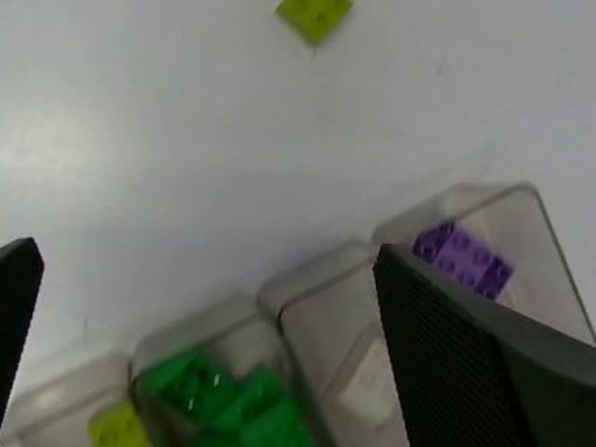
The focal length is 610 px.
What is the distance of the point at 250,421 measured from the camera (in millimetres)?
333

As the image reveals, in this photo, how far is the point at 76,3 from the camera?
1.052ft

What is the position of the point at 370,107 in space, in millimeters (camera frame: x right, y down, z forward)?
(43, -70, 370)

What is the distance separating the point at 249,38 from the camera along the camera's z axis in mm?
347

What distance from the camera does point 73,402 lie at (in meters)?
0.339

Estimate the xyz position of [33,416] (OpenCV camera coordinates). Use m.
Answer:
(-0.149, 0.109, 0.334)

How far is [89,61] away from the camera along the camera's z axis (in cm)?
32.5

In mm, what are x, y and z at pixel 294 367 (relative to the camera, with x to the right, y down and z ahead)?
(-3, 84, 369)

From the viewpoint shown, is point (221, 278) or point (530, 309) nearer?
point (221, 278)

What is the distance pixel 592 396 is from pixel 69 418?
32.9 cm

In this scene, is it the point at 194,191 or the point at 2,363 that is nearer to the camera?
the point at 2,363

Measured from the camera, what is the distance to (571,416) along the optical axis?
0.070 meters

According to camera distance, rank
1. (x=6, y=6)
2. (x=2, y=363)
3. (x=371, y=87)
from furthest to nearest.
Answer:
1. (x=371, y=87)
2. (x=6, y=6)
3. (x=2, y=363)

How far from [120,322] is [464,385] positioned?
0.904ft

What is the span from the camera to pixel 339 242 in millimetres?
372

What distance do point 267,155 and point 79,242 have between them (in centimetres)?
11.9

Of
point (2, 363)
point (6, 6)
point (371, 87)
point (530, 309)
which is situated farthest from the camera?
point (530, 309)

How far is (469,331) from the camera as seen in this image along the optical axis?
0.098 m

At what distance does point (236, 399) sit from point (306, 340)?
0.056 metres

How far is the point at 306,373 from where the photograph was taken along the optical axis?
1.216 ft

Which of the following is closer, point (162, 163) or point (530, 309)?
point (162, 163)

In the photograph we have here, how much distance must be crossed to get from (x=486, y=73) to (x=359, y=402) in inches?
8.43

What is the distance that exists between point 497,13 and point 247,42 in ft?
0.526
